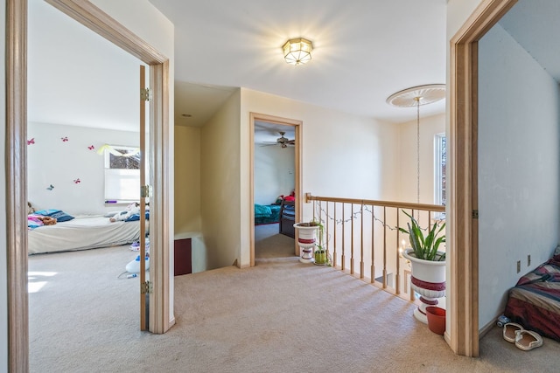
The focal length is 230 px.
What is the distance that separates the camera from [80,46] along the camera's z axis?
6.73ft

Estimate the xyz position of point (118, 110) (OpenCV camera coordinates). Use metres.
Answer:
(-2.71, -1.28, 3.87)

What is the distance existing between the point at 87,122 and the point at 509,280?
260 inches

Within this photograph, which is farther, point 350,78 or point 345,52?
point 350,78

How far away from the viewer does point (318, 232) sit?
321 centimetres

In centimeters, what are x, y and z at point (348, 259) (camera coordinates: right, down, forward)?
(111, 119, 371)

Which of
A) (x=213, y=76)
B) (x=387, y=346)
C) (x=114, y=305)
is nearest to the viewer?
(x=387, y=346)

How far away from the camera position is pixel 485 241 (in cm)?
157

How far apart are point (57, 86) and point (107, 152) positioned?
7.82ft

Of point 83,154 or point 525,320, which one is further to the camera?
point 83,154

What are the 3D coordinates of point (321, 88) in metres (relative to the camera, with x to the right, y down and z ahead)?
(0.52, -1.23, 2.89)

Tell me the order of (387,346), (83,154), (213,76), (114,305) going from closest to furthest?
(387,346) → (114,305) → (213,76) → (83,154)

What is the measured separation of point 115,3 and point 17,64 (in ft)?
2.35

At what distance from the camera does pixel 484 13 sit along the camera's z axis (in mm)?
1146

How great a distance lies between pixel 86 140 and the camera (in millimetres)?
4859

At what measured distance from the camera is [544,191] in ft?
7.59

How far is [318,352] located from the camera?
4.67 ft

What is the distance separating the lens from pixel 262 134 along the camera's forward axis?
573 cm

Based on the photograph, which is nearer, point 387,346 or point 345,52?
point 387,346

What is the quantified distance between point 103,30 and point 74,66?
175 cm

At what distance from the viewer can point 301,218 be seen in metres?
3.30

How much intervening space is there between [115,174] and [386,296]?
18.6ft

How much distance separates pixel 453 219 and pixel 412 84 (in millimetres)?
2043
